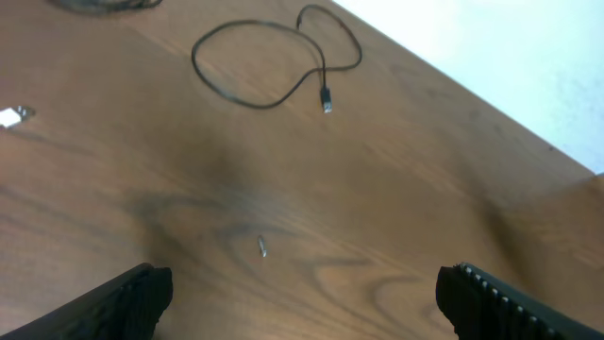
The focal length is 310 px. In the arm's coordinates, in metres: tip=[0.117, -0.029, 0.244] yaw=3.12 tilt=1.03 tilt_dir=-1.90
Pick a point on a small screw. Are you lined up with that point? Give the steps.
Small screw: pixel (260, 240)
Going straight down, the gripper lands at: (182, 315)
Offset right in the image ≈ 0.074 m
Offset up in the image ≈ 0.086 m
Image right, in the arm's axes = (cos(yaw), sin(yaw)) = (cos(3.12), sin(3.12)) = (-1.000, 0.022)
Image up, in the arm's axes = (-sin(yaw), cos(yaw)) = (-0.022, -1.000)
Move = offset right × image right + offset up × image up = 0.074 × (-1.000, 0.022) + 0.086 × (-0.022, -1.000) = (-0.076, -0.084) m
New position = tip + move = (0.117, -0.029) + (-0.076, -0.084) = (0.041, -0.113) m
Length of the move = √((-0.076)² + (-0.084)²) = 0.113 m
Lined up (within 0.02 m)? 0.113 ≥ 0.02, so no
